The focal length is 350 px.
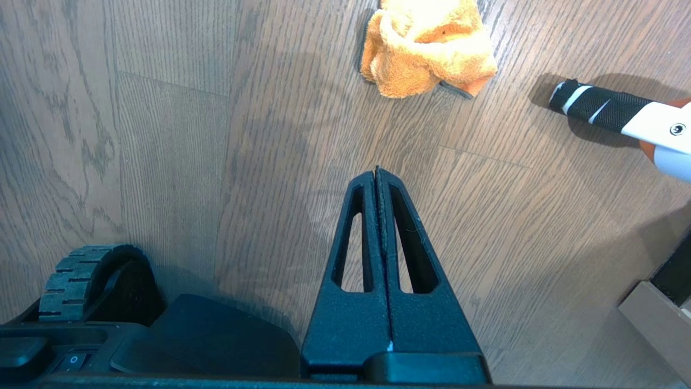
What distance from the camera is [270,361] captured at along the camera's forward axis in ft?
1.428

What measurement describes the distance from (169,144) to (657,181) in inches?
24.27

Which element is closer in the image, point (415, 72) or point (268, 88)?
point (415, 72)

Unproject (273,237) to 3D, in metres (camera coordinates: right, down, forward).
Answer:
(-0.101, 0.062, 0.491)

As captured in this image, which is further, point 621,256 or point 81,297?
point 621,256

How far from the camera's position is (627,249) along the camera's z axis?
1.560ft

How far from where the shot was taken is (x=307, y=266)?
51.0cm

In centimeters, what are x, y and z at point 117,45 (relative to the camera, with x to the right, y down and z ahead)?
(-25.5, -16.5, 38.8)

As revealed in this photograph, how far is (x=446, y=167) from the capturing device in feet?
1.420

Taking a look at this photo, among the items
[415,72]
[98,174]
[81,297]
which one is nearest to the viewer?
[415,72]

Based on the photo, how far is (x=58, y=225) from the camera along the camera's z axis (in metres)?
0.497

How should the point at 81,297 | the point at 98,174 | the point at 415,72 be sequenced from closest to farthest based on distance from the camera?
1. the point at 415,72
2. the point at 81,297
3. the point at 98,174

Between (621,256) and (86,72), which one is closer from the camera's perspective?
(86,72)

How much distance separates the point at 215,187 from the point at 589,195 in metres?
0.487

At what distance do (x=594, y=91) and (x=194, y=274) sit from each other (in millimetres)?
549

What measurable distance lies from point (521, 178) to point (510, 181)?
13 millimetres

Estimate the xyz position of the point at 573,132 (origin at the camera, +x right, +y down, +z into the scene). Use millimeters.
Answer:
(269, -72, 407)

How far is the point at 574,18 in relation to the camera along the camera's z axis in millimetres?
355

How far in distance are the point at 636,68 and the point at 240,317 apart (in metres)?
0.560

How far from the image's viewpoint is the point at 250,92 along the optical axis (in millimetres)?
406

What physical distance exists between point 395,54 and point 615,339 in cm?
58.0

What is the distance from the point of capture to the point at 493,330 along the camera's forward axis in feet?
1.801

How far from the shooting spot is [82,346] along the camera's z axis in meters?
0.328
